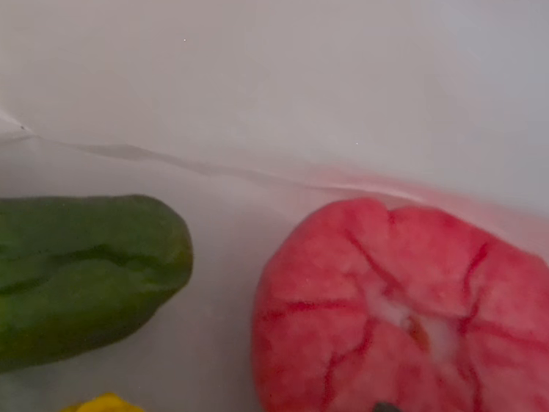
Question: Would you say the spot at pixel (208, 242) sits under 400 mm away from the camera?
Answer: yes

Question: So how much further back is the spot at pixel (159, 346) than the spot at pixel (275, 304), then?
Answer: 32 mm

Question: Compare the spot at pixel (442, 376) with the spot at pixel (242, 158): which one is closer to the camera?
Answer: the spot at pixel (442, 376)

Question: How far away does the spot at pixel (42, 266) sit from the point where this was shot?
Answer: 115 mm

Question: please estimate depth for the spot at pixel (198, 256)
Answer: 171 mm

